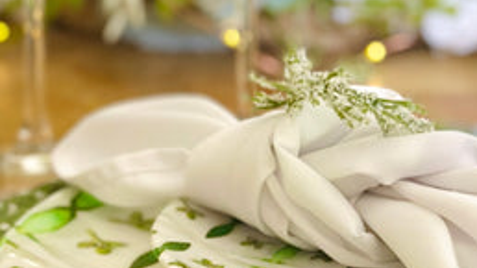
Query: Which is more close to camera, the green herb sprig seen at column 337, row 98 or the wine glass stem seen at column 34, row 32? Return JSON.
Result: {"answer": "green herb sprig"}
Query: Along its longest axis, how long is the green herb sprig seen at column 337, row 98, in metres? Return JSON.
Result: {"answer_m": 0.060}
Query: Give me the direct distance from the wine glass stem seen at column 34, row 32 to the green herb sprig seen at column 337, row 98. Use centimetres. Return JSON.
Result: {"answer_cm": 28.2}
